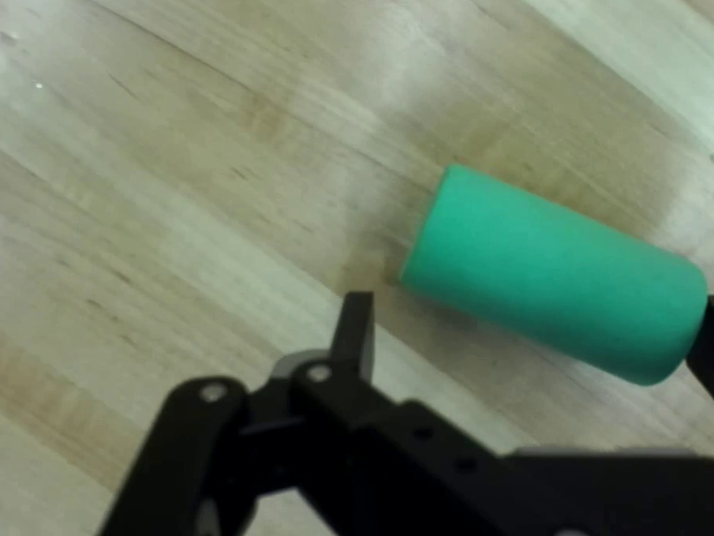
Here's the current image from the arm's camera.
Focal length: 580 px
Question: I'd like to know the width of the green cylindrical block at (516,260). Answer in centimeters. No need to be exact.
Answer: 4 centimeters

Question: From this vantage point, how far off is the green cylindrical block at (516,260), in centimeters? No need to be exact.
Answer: 15 centimeters

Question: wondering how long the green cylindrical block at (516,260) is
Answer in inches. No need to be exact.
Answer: 3 inches

